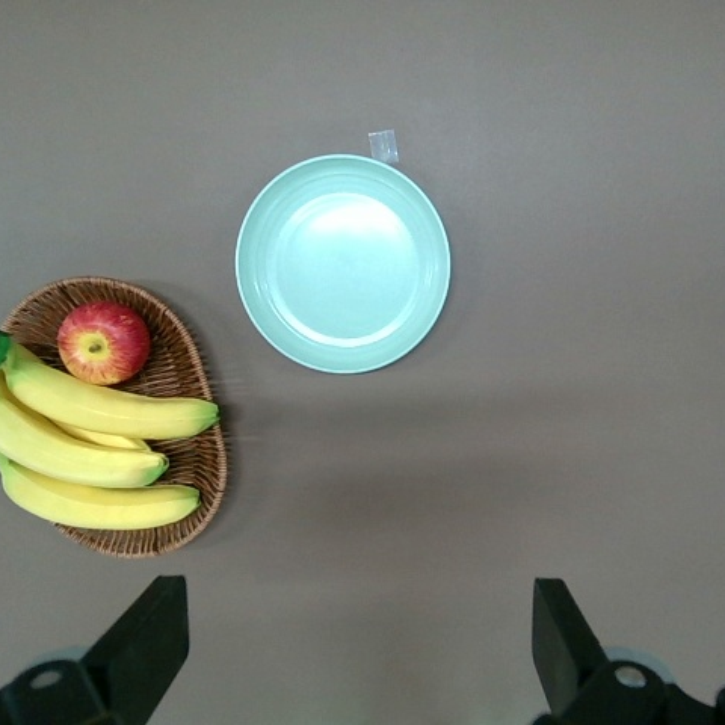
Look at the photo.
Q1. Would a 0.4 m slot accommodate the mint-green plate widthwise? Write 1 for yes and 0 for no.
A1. 1

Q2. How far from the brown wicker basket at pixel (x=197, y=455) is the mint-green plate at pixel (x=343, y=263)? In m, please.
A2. 0.239 m

